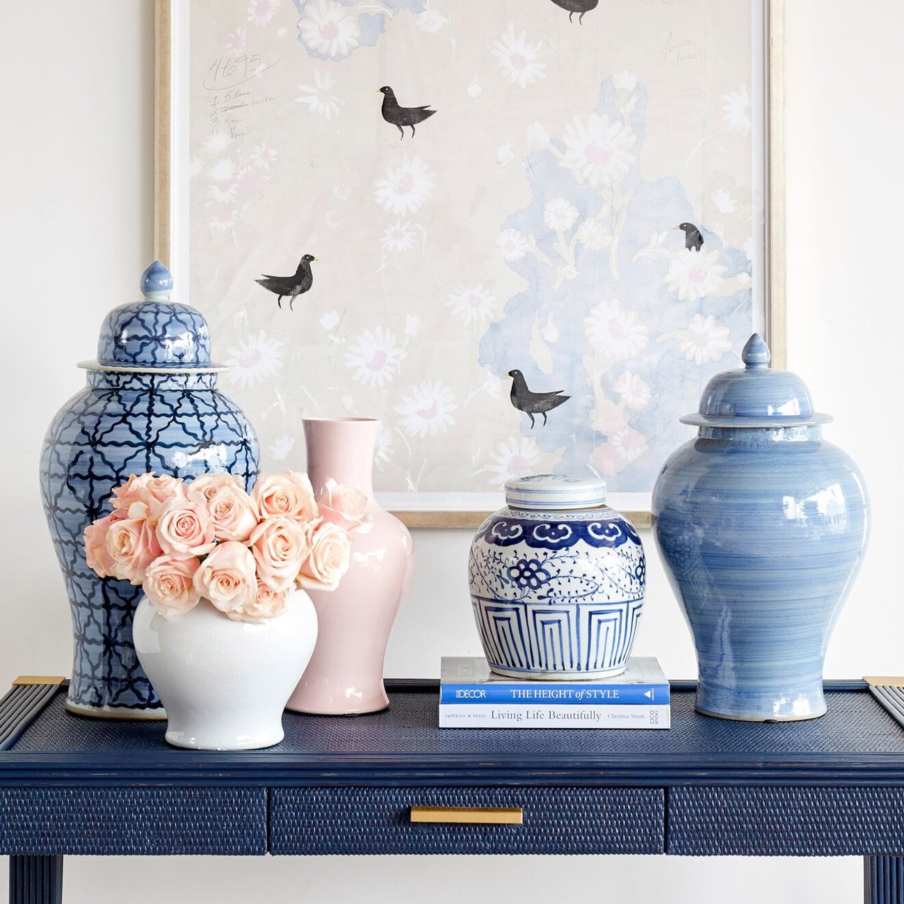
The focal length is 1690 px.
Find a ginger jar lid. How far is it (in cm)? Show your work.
Position in the image: (755, 396)
Edges: (701, 398), (809, 394)
Apparent size = √((809 − 701)² + (398 − 394)²) = 108 px
Physical size ≈ 13.6 cm
Distance = focal length × physical size / apparent size = 1690 × 13.6 / 108 = 212.8 cm
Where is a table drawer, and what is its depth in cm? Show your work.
Position in the image: (409, 836)
Edges: (270, 820), (663, 820)
Apparent size = 663 − 270 = 393 px
Physical size ≈ 45.9 cm
Distance = focal length × physical size / apparent size = 1690 × 45.9 / 393 = 197.4 cm
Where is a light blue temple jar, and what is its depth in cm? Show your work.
Position in the image: (124, 442)
Edges: (84, 713), (167, 272)
Apparent size = √((167 − 84)² + (713 − 272)²) = 449 px
Physical size ≈ 56.8 cm
Distance = focal length × physical size / apparent size = 1690 × 56.8 / 449 = 213.8 cm
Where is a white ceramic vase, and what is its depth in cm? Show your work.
Position in the image: (225, 672)
Edges: (149, 677), (307, 665)
Apparent size = √((307 − 149)² + (677 − 665)²) = 158 px
Physical size ≈ 18.5 cm
Distance = focal length × physical size / apparent size = 1690 × 18.5 / 158 = 197.9 cm
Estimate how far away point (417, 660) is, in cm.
256.0
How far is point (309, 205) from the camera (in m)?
2.49
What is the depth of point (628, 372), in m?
2.50
